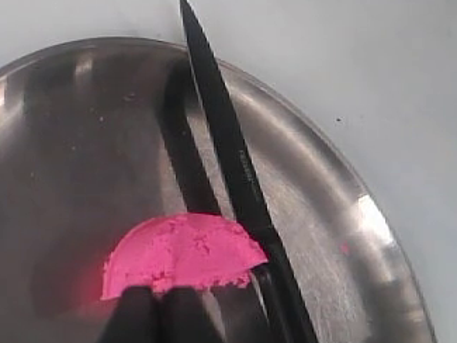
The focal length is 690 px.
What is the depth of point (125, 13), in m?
0.332
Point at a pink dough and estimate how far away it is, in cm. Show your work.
Position in the image: (196, 250)
Opposite edges: (108, 260), (257, 245)
Size in pixels = sqrt((257 - 108)**2 + (260 - 245)**2) = 150 px
Real size ~ 6.0 cm
Distance = focal length * real size / size in pixels = 690 * 6.0 / 150 = 27.6 cm
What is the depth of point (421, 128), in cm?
42.7
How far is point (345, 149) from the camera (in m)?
0.378
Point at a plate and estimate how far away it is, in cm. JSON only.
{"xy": [79, 142], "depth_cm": 28.6}
